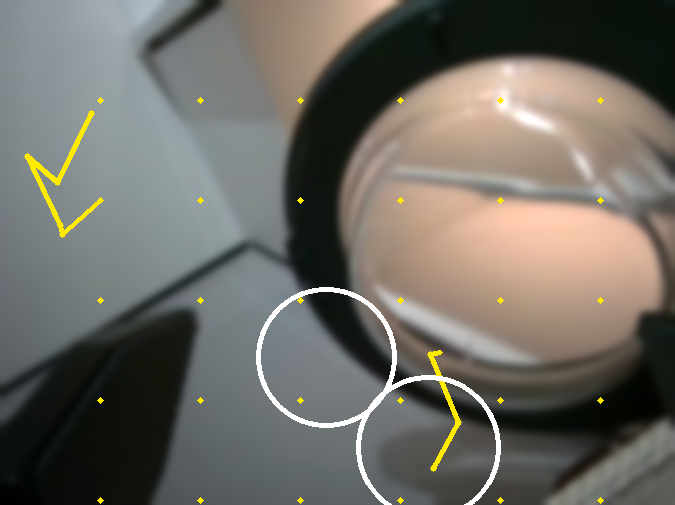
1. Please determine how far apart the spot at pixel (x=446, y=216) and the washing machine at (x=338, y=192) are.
The distance of the spot at pixel (x=446, y=216) from the washing machine at (x=338, y=192) is about 10.1 cm.
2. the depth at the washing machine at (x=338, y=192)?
The washing machine at (x=338, y=192) has a depth from the camera of 45.1 cm.
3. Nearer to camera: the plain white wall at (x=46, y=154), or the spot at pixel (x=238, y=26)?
Between the spot at pixel (x=238, y=26) and the plain white wall at (x=46, y=154), the nearer to the camera turns out to be the spot at pixel (x=238, y=26).
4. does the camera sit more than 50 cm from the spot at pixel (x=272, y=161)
Yes.
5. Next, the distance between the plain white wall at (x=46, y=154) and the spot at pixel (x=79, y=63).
Measured point to point, the plain white wall at (x=46, y=154) and the spot at pixel (x=79, y=63) are 26.5 cm apart.
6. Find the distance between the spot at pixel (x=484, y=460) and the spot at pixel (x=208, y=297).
Straight-line distance, the spot at pixel (x=484, y=460) to the spot at pixel (x=208, y=297): 104.2 cm.
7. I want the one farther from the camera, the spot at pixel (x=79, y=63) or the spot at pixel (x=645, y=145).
Depth comparison of the spot at pixel (x=79, y=63) and the spot at pixel (x=645, y=145): the farther is the spot at pixel (x=79, y=63).
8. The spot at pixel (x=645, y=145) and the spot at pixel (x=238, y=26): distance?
Between the spot at pixel (x=645, y=145) and the spot at pixel (x=238, y=26), the distance is 79.8 cm.
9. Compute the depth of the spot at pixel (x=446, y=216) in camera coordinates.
In this image, the depth of the spot at pixel (x=446, y=216) is roughly 39.6 cm.
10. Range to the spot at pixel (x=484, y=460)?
In camera coordinates, the spot at pixel (x=484, y=460) has a depth of 72.1 cm.
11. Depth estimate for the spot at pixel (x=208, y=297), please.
The estimated depth of the spot at pixel (x=208, y=297) from the camera is 156.5 cm.
